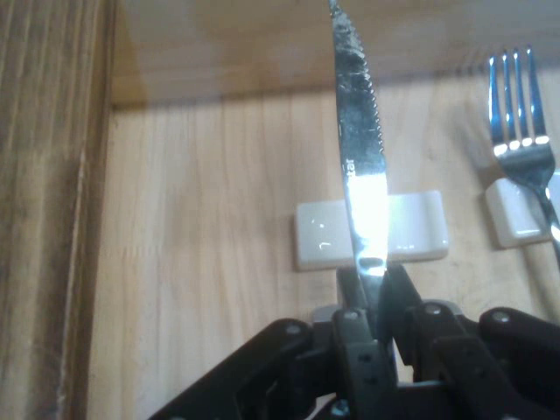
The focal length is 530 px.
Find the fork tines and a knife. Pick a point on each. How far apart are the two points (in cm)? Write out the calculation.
Fork tines: pixel (520, 112), depth ~ 25.7 cm
Knife: pixel (358, 148), depth ~ 17.7 cm
Gap in the image plane ~ 9.3 cm
Depth gap = 25.7 - 17.7 = 8.0 cm
Straight-line distance = sqrt(gap in the image plane**2 + depth gap**2) = sqrt(9.3**2 + 8.0**2) = 12.3 cm
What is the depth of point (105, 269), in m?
0.289
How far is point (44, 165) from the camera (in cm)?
18.8
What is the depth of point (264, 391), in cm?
11.8
